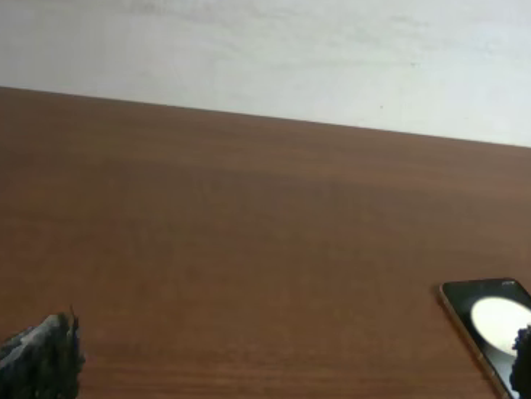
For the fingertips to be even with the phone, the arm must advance 20.8 centimetres.
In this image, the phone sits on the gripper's right.
